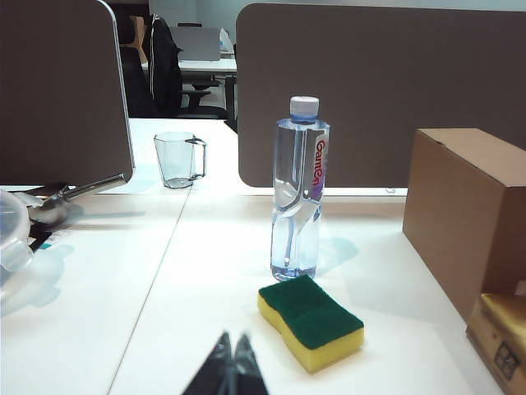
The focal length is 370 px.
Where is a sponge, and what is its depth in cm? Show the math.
Pixel: (320, 332)
Edge pixels: (283, 282), (343, 357)
Span in the image = √((343 - 283)² + (357 - 282)²) = 96 px
Real span ≈ 10.4 cm
Distance = focal length × real span / span in the image = 370 × 10.4 / 96 = 40.1 cm
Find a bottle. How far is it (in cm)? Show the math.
Pixel: (302, 135)
Edge pixels: (274, 186), (322, 190)
Span in the image = √((322 - 274)² + (190 - 186)²) = 48 px
Real span ≈ 5.8 cm
Distance = focal length × real span / span in the image = 370 × 5.8 / 48 = 44.7 cm
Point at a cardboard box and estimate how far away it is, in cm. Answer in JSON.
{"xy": [464, 217], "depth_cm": 42.3}
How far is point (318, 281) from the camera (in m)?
0.494
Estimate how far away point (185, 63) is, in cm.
371.7
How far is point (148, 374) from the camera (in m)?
0.352
